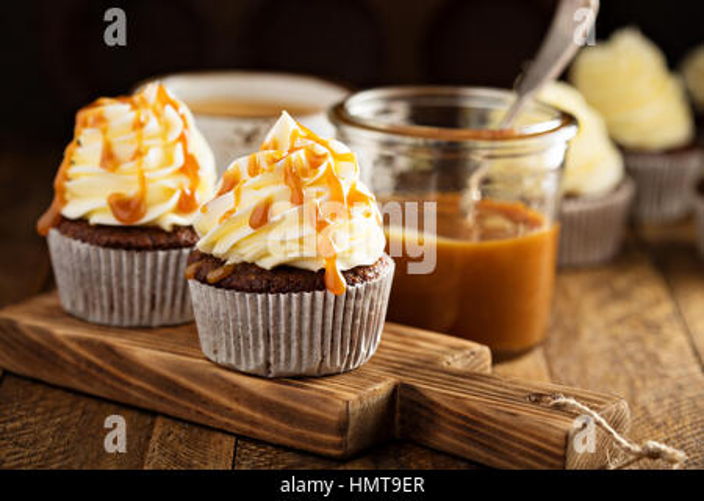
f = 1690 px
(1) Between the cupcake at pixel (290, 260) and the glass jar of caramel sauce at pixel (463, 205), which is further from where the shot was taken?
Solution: the glass jar of caramel sauce
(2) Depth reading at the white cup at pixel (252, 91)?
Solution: 763 mm
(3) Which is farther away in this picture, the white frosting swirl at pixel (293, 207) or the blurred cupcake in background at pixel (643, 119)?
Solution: the blurred cupcake in background
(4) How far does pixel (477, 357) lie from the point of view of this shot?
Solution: 620 mm
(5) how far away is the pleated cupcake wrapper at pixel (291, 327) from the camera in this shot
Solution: 579 mm
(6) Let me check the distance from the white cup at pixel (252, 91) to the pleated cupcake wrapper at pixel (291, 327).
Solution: 210 mm
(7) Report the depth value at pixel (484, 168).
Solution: 657 mm
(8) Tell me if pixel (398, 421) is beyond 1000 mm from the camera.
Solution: no
